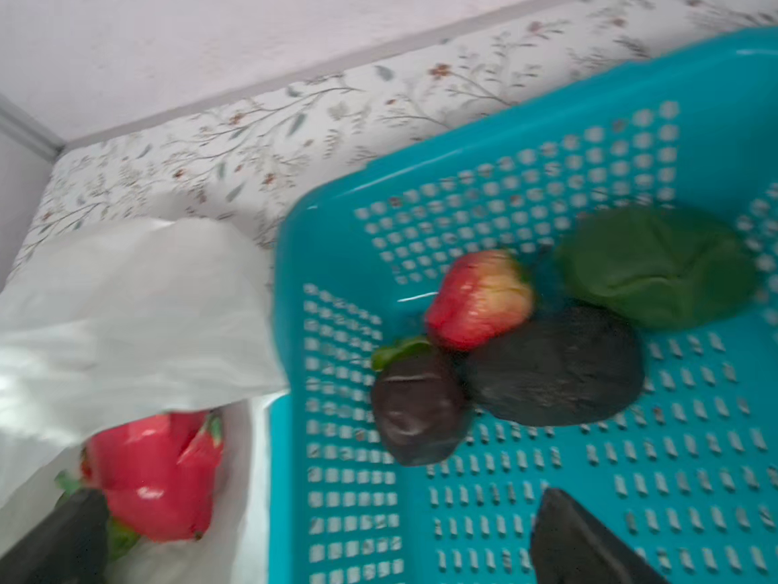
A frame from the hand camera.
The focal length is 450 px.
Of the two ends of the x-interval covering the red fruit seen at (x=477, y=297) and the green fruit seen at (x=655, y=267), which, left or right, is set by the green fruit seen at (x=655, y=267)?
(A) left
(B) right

B

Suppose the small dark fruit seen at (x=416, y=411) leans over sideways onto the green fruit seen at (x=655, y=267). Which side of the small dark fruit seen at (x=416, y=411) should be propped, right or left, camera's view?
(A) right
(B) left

A

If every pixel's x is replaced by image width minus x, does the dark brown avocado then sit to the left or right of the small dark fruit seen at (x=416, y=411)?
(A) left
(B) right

A

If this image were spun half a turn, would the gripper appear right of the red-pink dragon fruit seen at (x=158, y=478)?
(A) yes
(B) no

B

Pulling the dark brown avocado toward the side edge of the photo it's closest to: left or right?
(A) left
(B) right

B

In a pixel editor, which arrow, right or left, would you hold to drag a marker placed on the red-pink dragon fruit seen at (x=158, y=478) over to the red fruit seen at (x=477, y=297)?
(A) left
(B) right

B

